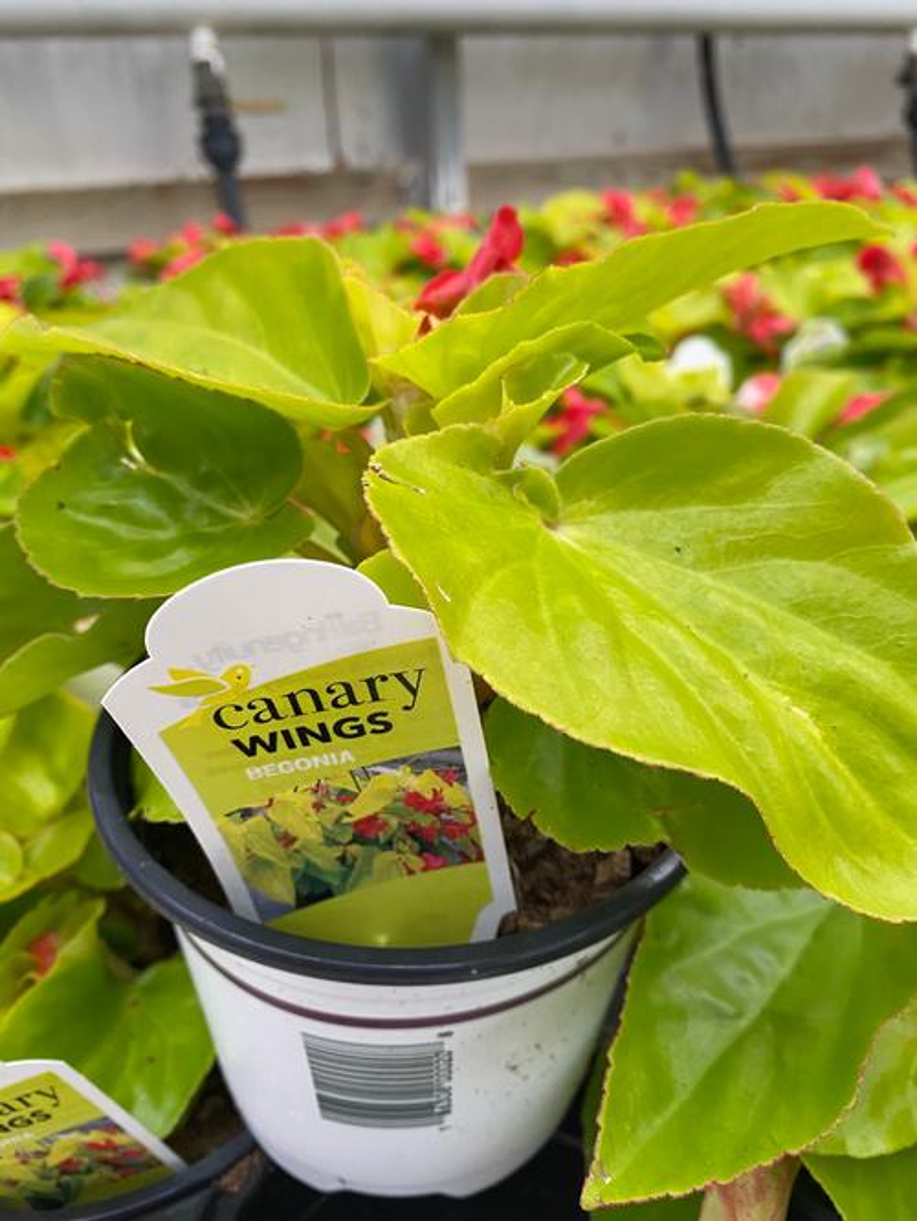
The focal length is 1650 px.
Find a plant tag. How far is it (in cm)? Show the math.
Location: (323, 754)
Opposite edges: (180, 593), (481, 937)
Apparent size = sqrt((481 - 180)**2 + (937 - 593)**2) = 457 px
Physical size ~ 8.4 cm
Distance from the camera = focal length * physical size / apparent size = 1650 * 8.4 / 457 = 30.3 cm
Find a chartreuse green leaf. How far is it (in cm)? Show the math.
Location: (620, 288)
Opposite edges: (386, 369), (851, 208)
Apparent size = sqrt((851 - 386)**2 + (369 - 208)**2) = 492 px
Physical size ~ 9.4 cm
Distance from the camera = focal length * physical size / apparent size = 1650 * 9.4 / 492 = 31.5 cm
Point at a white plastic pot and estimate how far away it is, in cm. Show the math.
Location: (387, 1023)
Opposite edges: (112, 853), (580, 1078)
Apparent size = sqrt((580 - 112)**2 + (1078 - 853)**2) = 519 px
Physical size ~ 10.8 cm
Distance from the camera = focal length * physical size / apparent size = 1650 * 10.8 / 519 = 34.3 cm
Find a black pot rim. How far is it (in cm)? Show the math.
Location: (342, 954)
Opposite edges: (105, 844), (633, 921)
Apparent size = sqrt((633 - 105)**2 + (921 - 844)**2) = 534 px
Physical size ~ 10.0 cm
Distance from the camera = focal length * physical size / apparent size = 1650 * 10.0 / 534 = 30.9 cm
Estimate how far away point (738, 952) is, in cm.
36.6
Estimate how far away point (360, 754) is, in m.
0.31
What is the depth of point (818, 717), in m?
0.29
